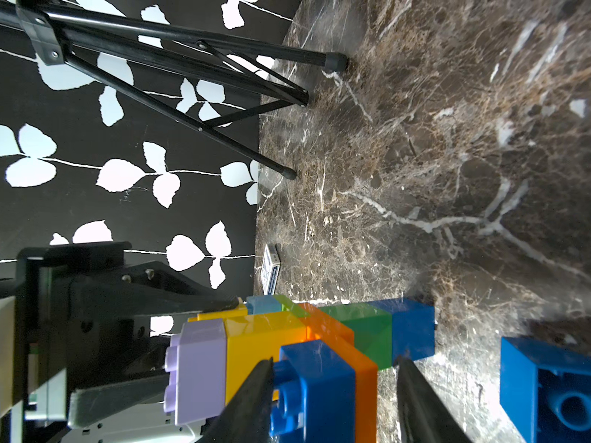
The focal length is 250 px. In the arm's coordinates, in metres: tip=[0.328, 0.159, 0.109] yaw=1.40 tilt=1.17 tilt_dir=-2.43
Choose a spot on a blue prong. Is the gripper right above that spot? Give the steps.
Blue prong: at (317, 383)
Spot straight below the gripper: (332, 369)
Offset right in the image ≈ 0.009 m (measured in the arm's xy plane; from this camera angle, the point appears left of the landing spot)
Offset up in the image ≈ 0.001 m
Image right, in the arm's axes = (cos(yaw), sin(yaw)) = (cos(1.40), sin(1.40)) = (0.170, 0.985)
Image up, in the arm's axes = (-sin(yaw), cos(yaw)) = (-0.985, 0.170)
Move = offset right × image right + offset up × image up = 0.009 × (0.170, 0.985) + 0.001 × (-0.985, 0.170) = (0.001, 0.009) m
New position = tip + move = (0.328, 0.159) + (0.001, 0.009) = (0.329, 0.168) m
Distance to move = √(0.001² + 0.009²) = 0.009 m
Lined up (within 0.02 m)? 0.009 < 0.02, so yes
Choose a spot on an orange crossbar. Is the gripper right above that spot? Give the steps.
Orange crossbar: at (363, 383)
Spot straight below the gripper: (332, 369)
Offset right in the image ≈ 0.010 m
Offset up in the image ≈ -0.002 m
Image right, in the arm's axes = (cos(yaw), sin(yaw)) = (cos(1.40), sin(1.40)) = (0.170, 0.985)
Image up, in the arm's axes = (-sin(yaw), cos(yaw)) = (-0.985, 0.170)
Move = offset right × image right + offset up × image up = 0.010 × (0.170, 0.985) + (-0.002) × (-0.985, 0.170) = (0.004, 0.010) m
New position = tip + move = (0.328, 0.159) + (0.004, 0.010) = (0.332, 0.169) m
Distance to move = √(0.004² + 0.010²) = 0.011 m
Lined up (within 0.02 m)? 0.011 < 0.02, so yes
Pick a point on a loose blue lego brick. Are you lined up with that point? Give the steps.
Loose blue lego brick: at (563, 395)
Spot straight below the gripper: (332, 369)
Offset right in the image ≈ 0.040 m
Offset up in the image ≈ -0.009 m
Image right, in the arm's axes = (cos(yaw), sin(yaw)) = (cos(1.40), sin(1.40)) = (0.170, 0.985)
Image up, in the arm's axes = (-sin(yaw), cos(yaw)) = (-0.985, 0.170)
Move = offset right × image right + offset up × image up = 0.040 × (0.170, 0.985) + (-0.009) × (-0.985, 0.170) = (0.016, 0.038) m
New position = tip + move = (0.328, 0.159) + (0.016, 0.038) = (0.344, 0.197) m
Distance to move = √(0.016² + 0.038²) = 0.041 m
Lined up (within 0.02 m)? 0.041 ≥ 0.02, so no
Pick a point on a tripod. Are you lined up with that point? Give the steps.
Tripod: at (287, 100)
Spot straight below the gripper: (332, 369)
Offset right in the image ≈ -0.247 m
Offset up in the image ≈ 0.277 m
Image right, in the arm's axes = (cos(yaw), sin(yaw)) = (cos(1.40), sin(1.40)) = (0.170, 0.985)
Image up, in the arm's axes = (-sin(yaw), cos(yaw)) = (-0.985, 0.170)
Move = offset right × image right + offset up × image up = -0.247 × (0.170, 0.985) + 0.277 × (-0.985, 0.170) = (-0.315, -0.196) m
New position = tip + move = (0.328, 0.159) + (-0.315, -0.196) = (0.013, -0.037) m
Distance to move = √((-0.315)² + (-0.196)²) = 0.371 m
Lined up (within 0.02 m)? 0.371 ≥ 0.02, so no
